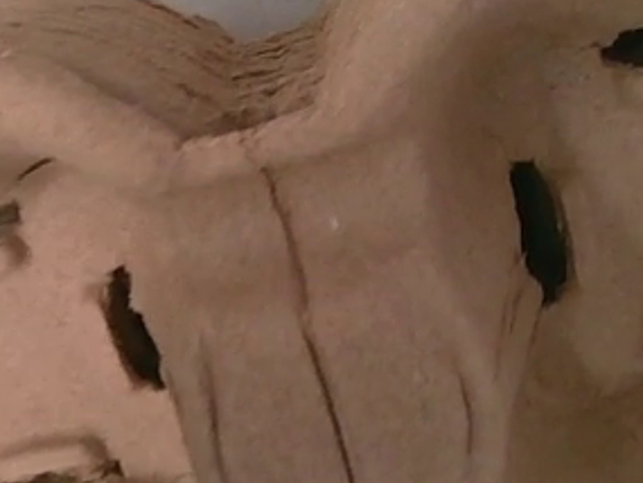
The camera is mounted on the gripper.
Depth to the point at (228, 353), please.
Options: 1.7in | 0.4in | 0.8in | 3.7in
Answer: 3.7in
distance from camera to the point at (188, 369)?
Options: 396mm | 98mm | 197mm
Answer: 98mm
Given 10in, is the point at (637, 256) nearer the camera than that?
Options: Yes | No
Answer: Yes
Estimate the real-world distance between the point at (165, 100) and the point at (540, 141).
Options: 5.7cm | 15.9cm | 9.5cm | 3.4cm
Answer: 5.7cm
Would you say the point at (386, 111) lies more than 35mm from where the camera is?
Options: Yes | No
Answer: Yes
